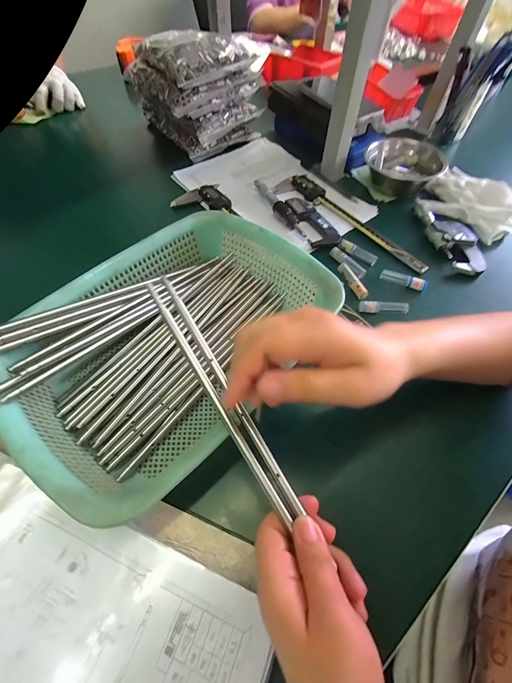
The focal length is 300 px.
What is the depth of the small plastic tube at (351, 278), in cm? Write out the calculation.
Endpoints: (340, 264), (365, 298)
Real size: about 5.6 cm
Size in pixels = sqrt((365 - 340)^2 + (298 - 264)^2) = 42 px
Depth = focal length * real size / size in pixels = 300 * 5.6 / 42 = 40.0 cm
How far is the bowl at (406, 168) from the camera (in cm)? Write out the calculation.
Endpoints: (365, 163), (447, 163)
Real size: about 13.7 cm
Size in pixels = 447 - 365 = 82 px
Depth = focal length * real size / size in pixels = 300 * 13.7 / 82 = 50.1 cm
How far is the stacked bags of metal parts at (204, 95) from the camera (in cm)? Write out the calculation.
Endpoints: (124, 78), (263, 79)
Real size: about 25.6 cm
Size in pixels = sqrt((263 - 124)^2 + (79 - 78)^2) = 139 px
Depth = focal length * real size / size in pixels = 300 * 25.6 / 139 = 55.3 cm
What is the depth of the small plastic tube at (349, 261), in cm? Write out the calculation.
Endpoints: (330, 250), (364, 276)
Real size: about 5.9 cm
Size in pixels = sqrt((364 - 330)^2 + (276 - 250)^2) = 43 px
Depth = focal length * real size / size in pixels = 300 * 5.9 / 43 = 41.2 cm
